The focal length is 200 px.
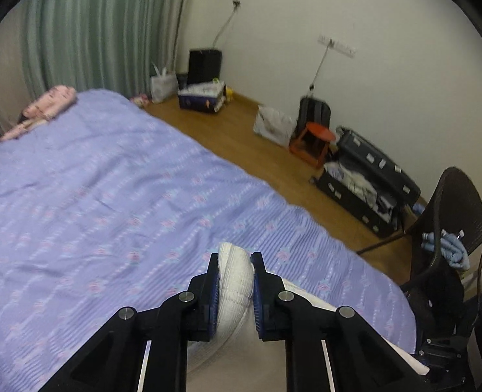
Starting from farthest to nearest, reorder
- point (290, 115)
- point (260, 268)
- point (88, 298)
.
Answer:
point (290, 115) > point (88, 298) > point (260, 268)

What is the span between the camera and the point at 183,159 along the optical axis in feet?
1.526

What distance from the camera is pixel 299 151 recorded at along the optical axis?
1.533 meters

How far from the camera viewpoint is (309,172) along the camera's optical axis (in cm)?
144.3

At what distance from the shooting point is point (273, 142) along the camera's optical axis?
1.597 metres

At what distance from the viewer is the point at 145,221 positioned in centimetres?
33.1

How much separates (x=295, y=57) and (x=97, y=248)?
74.17 inches

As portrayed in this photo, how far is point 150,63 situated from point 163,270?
6.852ft

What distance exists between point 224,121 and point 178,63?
105.3cm

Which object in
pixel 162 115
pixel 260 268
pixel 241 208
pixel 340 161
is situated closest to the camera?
pixel 260 268

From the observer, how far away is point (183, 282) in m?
0.275

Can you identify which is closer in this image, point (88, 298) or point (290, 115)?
point (88, 298)

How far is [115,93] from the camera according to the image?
0.732 m

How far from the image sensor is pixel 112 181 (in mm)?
371

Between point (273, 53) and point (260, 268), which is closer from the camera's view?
point (260, 268)

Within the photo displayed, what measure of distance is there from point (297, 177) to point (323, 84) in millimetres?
875

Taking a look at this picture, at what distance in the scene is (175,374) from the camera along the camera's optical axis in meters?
0.035

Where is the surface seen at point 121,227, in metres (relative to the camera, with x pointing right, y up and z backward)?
(-0.214, -0.053, -0.309)

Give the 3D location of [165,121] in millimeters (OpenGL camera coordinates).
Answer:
(-633, 640, -1539)

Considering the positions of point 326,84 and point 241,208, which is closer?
point 241,208

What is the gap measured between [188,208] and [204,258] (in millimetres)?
109

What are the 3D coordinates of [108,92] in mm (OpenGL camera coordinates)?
(-640, 518, -725)

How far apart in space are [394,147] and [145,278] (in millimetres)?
1894
